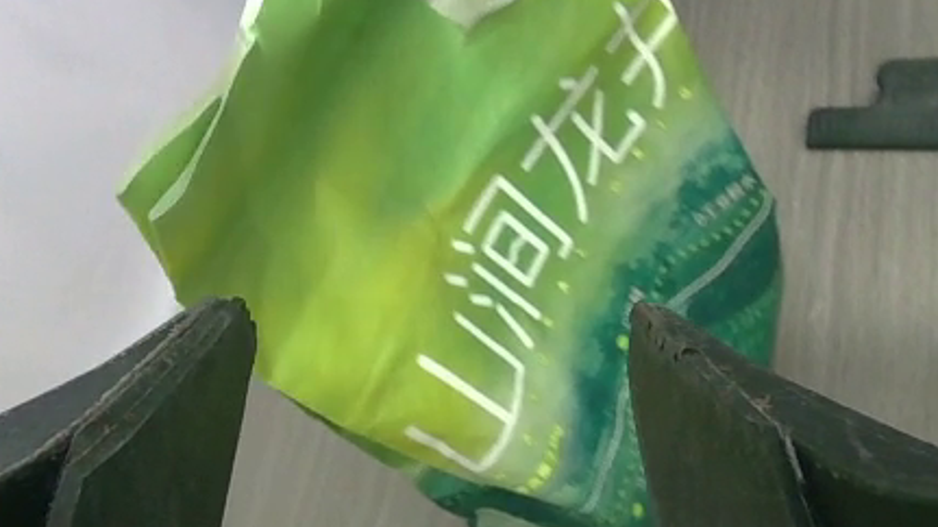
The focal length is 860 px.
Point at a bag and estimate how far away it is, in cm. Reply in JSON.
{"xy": [482, 116], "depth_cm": 25.1}
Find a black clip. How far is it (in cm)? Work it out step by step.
Position in the image: (917, 112)
Endpoints: (921, 148), (922, 59)
Size in the image = sqrt((922 - 921)^2 + (148 - 59)^2) = 89 px
Physical size ≈ 4.4 cm
Depth = focal length * physical size / size in the image = 860 * 4.4 / 89 = 42.5 cm
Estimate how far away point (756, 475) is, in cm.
9.0
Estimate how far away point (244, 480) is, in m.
0.52
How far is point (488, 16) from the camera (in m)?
0.26
